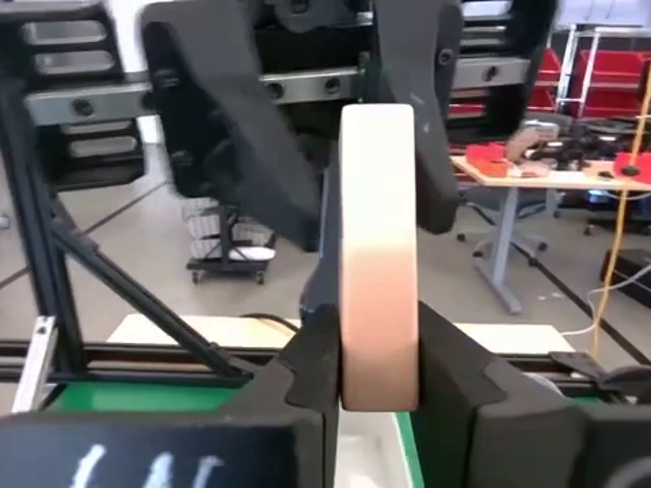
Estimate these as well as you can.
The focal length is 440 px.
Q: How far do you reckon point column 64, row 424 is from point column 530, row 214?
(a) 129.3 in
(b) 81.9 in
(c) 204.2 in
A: a
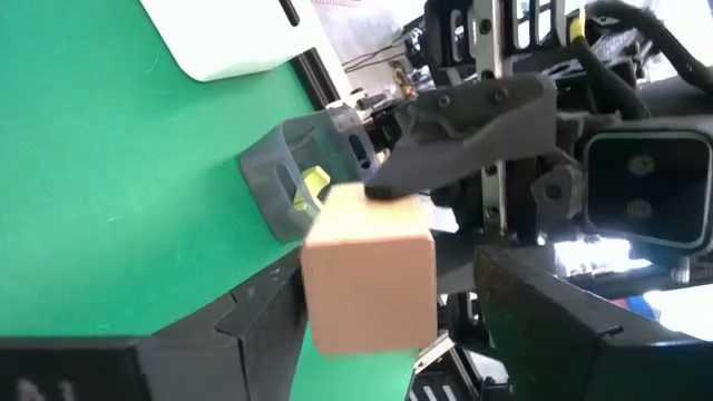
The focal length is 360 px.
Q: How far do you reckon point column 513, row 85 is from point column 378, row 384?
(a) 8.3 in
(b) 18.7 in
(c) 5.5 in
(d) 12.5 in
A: b
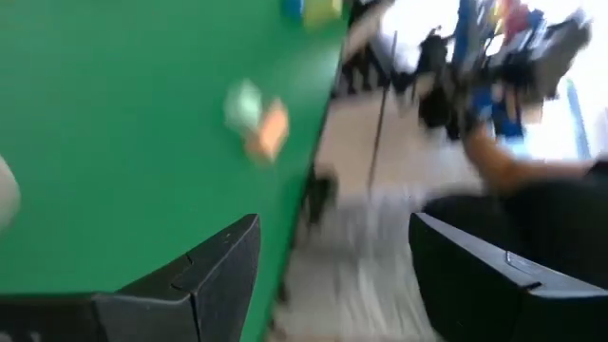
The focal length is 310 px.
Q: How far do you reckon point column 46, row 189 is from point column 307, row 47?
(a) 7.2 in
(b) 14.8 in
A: b
